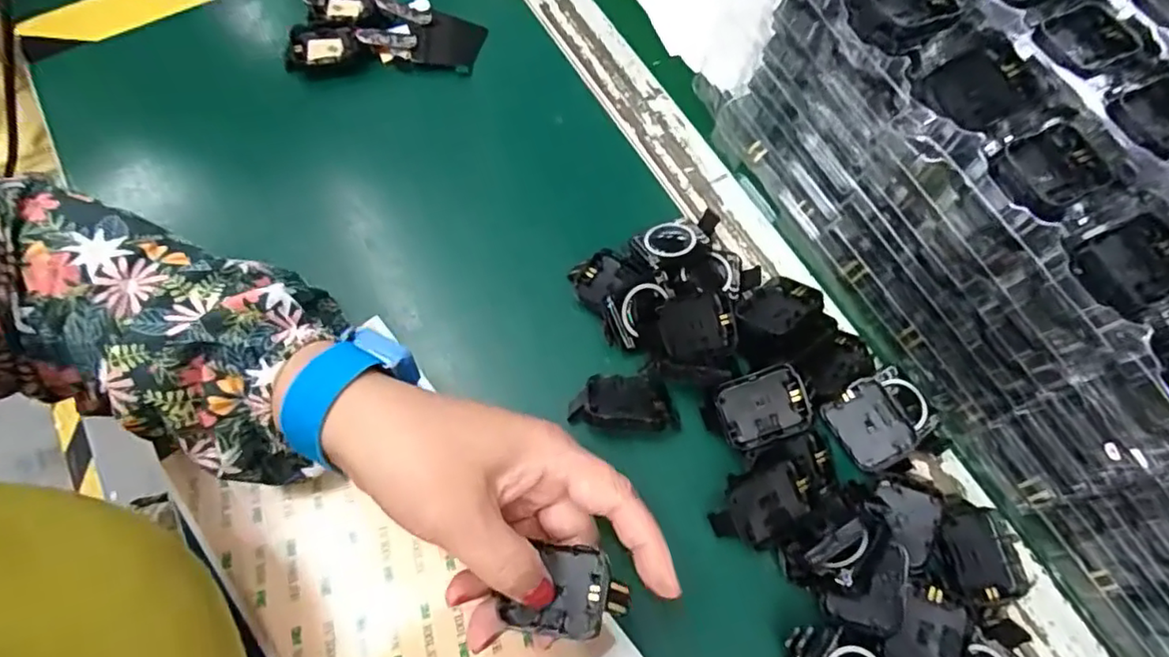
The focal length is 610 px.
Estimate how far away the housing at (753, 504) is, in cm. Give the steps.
Edges: (714, 533), (795, 465)
Physical size ~ 4.9 cm
Size in the image = sqrt((795 - 714)**2 + (533 - 465)**2) = 106 px
Distance = focal length * physical size / size in the image = 610 * 4.9 / 106 = 28.2 cm
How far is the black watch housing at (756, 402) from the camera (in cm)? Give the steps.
Edges: (717, 424), (807, 392)
Physical size ~ 4.6 cm
Size in the image = sqrt((807 - 717)**2 + (424 - 392)**2) = 96 px
Distance = focal length * physical size / size in the image = 610 * 4.6 / 96 = 29.2 cm
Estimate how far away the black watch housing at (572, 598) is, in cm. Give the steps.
Edges: (494, 594), (630, 594)
Physical size ~ 5.2 cm
Size in the image = 630 - 494 = 136 px
Distance = focal length * physical size / size in the image = 610 * 5.2 / 136 = 23.3 cm
